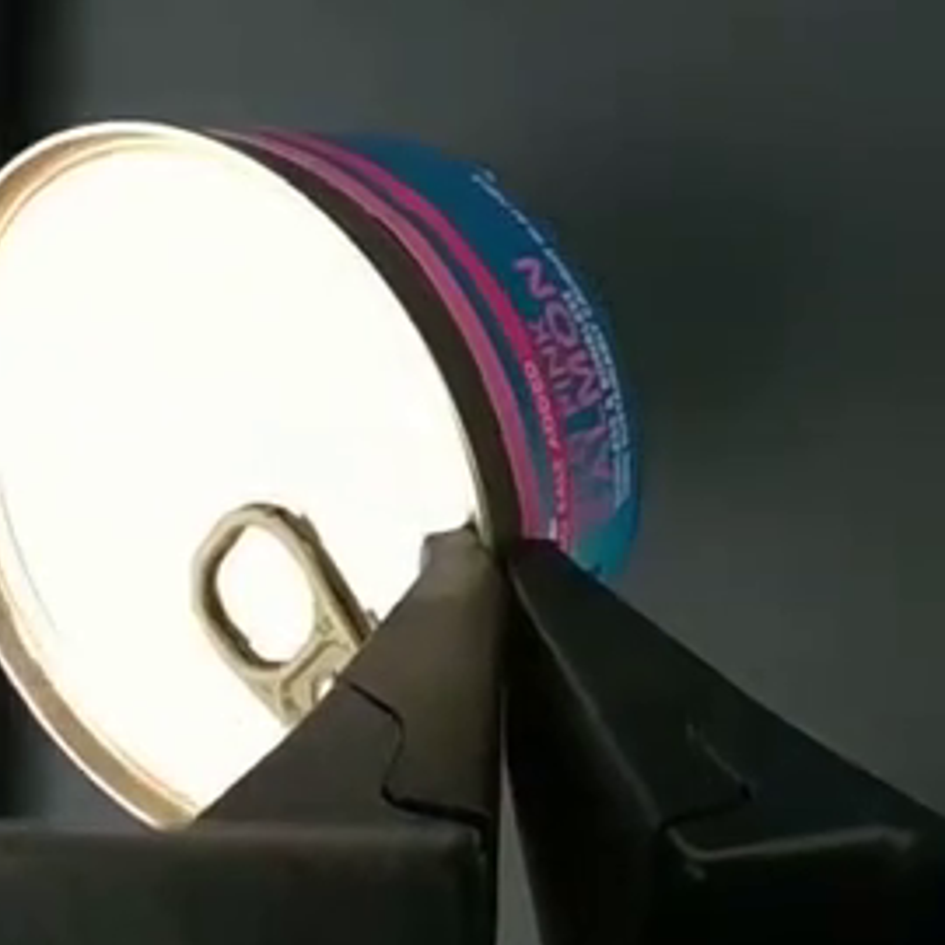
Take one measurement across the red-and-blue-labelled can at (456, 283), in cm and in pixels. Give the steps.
Physical span ~ 5.5 cm
Edge pixels: (346, 135), (634, 522)
Span in pixels = sqrt((634 - 346)**2 + (522 - 135)**2) = 482 px
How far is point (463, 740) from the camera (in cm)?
6.6
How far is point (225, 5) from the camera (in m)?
0.223
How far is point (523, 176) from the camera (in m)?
0.198
